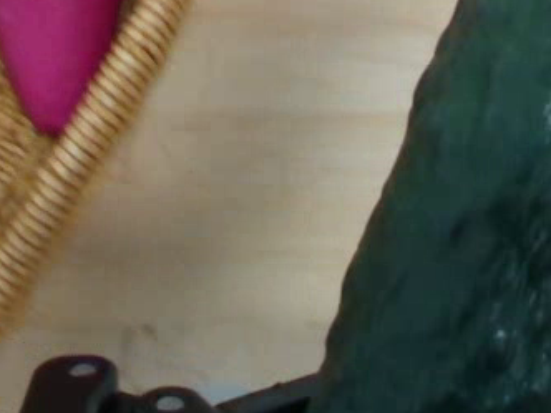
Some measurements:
From where this photo was taken, how far away is pixel (x=463, y=284), in inches? Tell me briefly.
The distance between the lens and pixel (x=463, y=284) is 4.9 in.

Relative to the camera, is pixel (x=438, y=375) nearer than pixel (x=50, y=199)? Reply YES or NO.
YES

what is the distance from camera to pixel (x=173, y=317) minus the distance to pixel (x=410, y=364)
Report lengths in inches. Tell me briefly.
Relative to the camera, pixel (x=173, y=317) is deeper than pixel (x=410, y=364) by 5.9 in.

How far does pixel (x=238, y=146) lie from the point of view of this shot, in inches? Tell me briefly.
Relative to the camera, pixel (x=238, y=146) sits at a depth of 11.4 in.

How far does the camera sit from pixel (x=196, y=262), in inches? Tell me briefly.
Along the camera's viewing axis, pixel (x=196, y=262) is 11.1 in out.

Tell me how far it is between pixel (x=50, y=199) and pixel (x=238, y=146). Report lengths in inches. Tell me briefly.
A straight line from pixel (x=50, y=199) to pixel (x=238, y=146) would be 2.7 in long.

